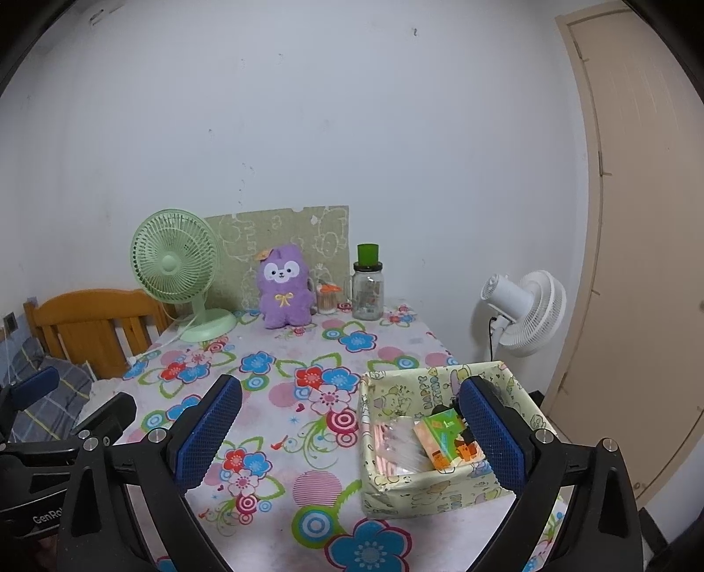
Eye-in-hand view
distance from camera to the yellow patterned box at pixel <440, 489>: 18.6 cm
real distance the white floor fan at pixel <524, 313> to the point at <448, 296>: 26.4 cm
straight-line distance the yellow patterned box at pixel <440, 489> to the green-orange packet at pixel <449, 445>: 5.0 cm
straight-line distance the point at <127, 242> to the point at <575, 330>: 181.5 cm
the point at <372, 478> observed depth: 18.5 cm
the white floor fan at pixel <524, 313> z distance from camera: 70.0 cm
